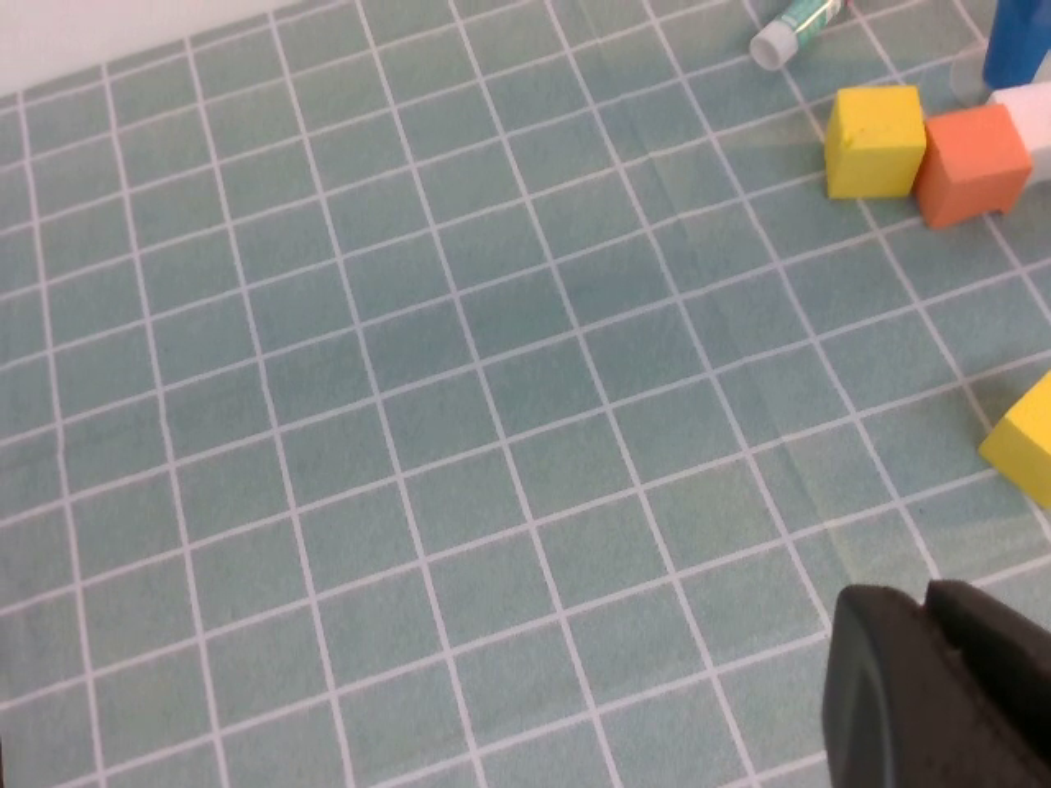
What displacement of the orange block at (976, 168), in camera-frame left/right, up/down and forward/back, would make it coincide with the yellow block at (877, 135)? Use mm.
37 to the left, 18 up, 13 forward

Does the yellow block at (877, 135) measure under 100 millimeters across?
Yes

